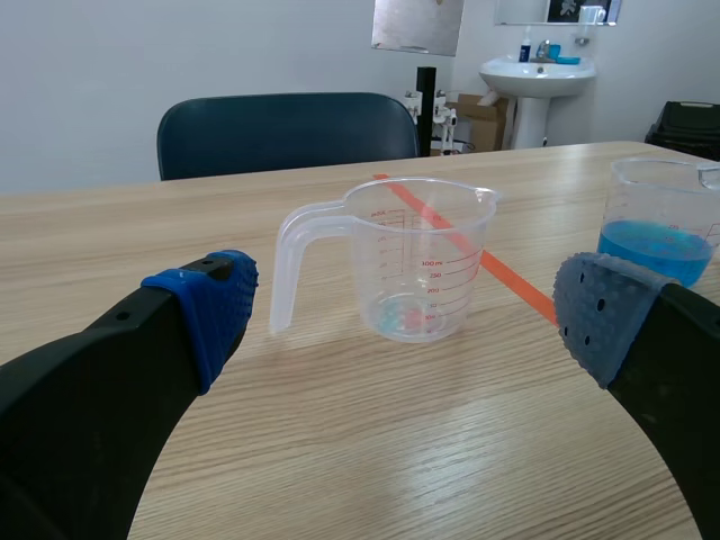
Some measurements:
pixel (188, 425) vs pixel (695, 59) farther	pixel (695, 59)
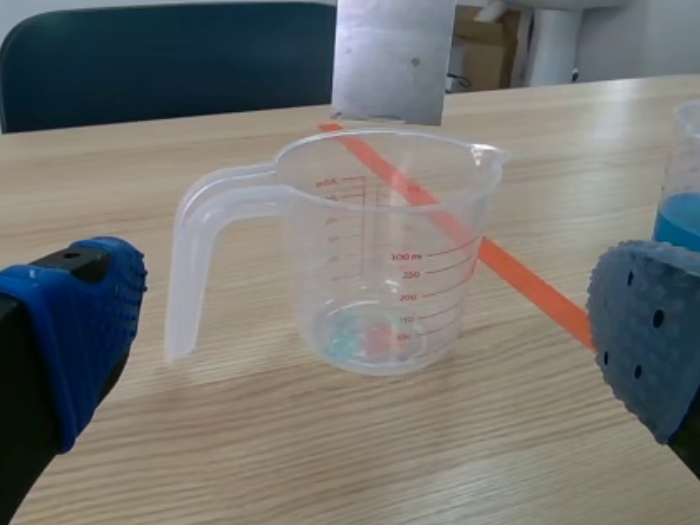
pixel (506, 198) vs pixel (527, 411) farther	pixel (506, 198)
